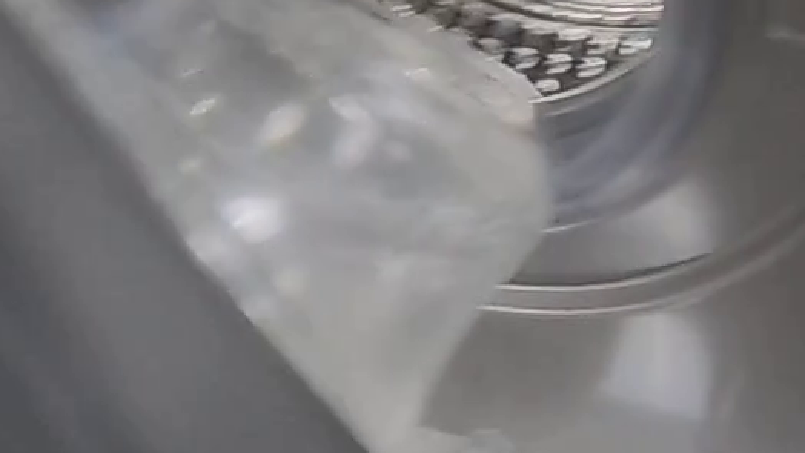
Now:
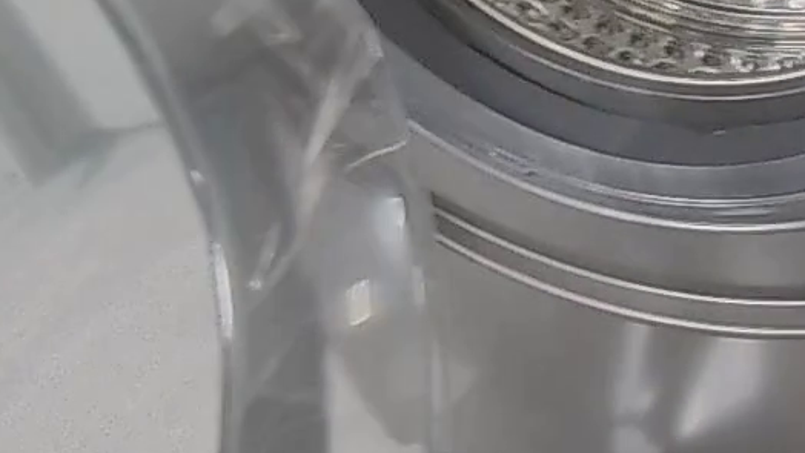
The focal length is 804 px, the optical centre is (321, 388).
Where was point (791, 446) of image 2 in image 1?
[579, 395]
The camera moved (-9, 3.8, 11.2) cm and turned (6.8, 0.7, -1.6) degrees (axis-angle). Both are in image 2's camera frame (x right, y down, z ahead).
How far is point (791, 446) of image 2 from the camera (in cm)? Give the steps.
In image 1: (579, 395)
Lens distortion: too large to triangulate
Depth by eye ≈ 38.5 cm
